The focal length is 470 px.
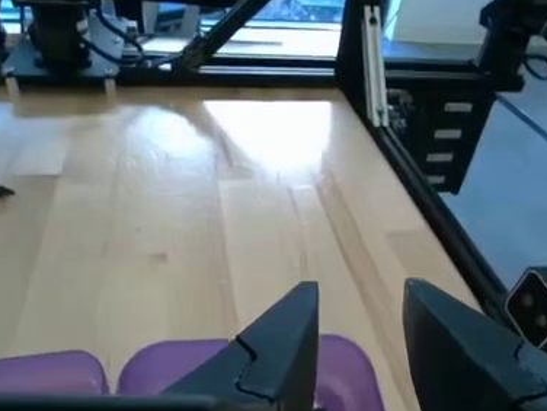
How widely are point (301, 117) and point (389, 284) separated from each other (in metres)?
0.285

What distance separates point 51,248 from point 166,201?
0.104m

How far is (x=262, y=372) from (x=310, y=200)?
39.6 centimetres

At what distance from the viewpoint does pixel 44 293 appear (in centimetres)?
34.3

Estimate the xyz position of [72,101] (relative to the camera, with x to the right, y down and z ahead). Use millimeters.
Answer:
(-236, -122, 573)

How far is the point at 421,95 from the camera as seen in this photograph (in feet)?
2.278

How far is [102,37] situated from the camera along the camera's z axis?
0.638 m

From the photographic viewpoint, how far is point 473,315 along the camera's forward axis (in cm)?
8.2

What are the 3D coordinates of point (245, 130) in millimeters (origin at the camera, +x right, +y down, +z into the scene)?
(-32, -87, 557)

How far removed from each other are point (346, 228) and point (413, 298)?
13.27 inches

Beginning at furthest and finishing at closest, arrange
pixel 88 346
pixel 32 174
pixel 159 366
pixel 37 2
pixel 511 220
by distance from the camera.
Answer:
pixel 511 220, pixel 37 2, pixel 32 174, pixel 88 346, pixel 159 366

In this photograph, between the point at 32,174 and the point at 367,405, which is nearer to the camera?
the point at 367,405

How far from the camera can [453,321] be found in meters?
0.079

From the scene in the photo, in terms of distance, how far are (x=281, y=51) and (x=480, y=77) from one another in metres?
0.302

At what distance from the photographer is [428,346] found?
0.084 m

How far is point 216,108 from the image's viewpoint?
0.594 meters

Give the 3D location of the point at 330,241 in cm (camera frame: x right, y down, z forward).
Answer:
(5.1, 3.2, 41.2)

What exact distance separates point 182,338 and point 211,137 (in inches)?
10.63

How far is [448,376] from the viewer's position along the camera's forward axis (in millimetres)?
75

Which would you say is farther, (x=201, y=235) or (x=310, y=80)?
(x=310, y=80)

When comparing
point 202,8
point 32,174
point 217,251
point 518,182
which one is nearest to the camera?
point 217,251

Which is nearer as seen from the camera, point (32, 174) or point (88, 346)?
point (88, 346)

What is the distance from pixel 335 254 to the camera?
40.1 centimetres
